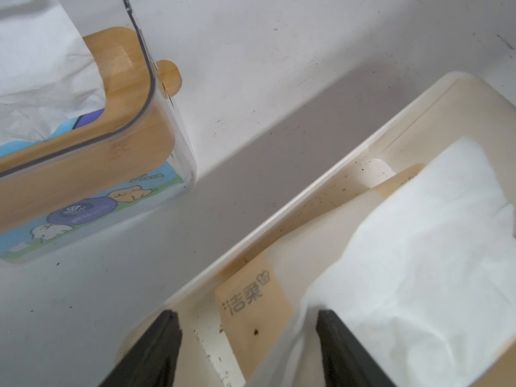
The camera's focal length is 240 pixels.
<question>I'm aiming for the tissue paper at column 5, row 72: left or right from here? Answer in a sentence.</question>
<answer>The tissue paper at column 5, row 72 is positioned to the gripper's left.</answer>
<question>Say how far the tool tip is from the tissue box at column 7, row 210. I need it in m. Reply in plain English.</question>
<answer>Straight-line range from the fingertips to the tissue box at column 7, row 210: 0.145 m.</answer>
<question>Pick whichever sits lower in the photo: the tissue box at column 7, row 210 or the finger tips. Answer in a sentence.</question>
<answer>The finger tips are lower in the photo.</answer>
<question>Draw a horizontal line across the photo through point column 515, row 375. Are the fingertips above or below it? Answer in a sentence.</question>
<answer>In the photo, the fingertips are above point column 515, row 375.</answer>
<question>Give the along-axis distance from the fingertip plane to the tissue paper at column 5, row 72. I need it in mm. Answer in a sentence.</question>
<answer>Depth-wise, along the approach, the tissue paper at column 5, row 72 lies in front of the fingers by 67 mm.</answer>
